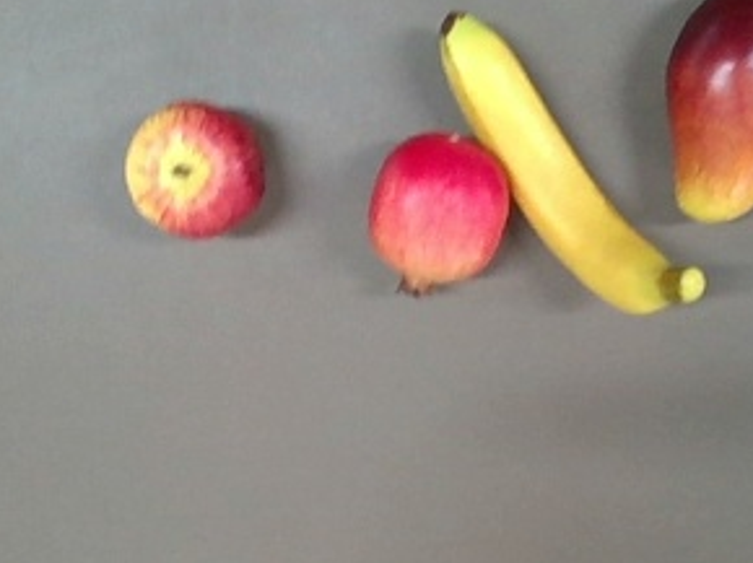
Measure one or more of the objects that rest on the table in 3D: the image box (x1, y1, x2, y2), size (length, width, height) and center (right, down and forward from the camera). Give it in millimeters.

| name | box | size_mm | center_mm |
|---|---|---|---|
| yellow banana | [439, 13, 706, 314] | [178, 47, 89] | [88, -59, 530] |

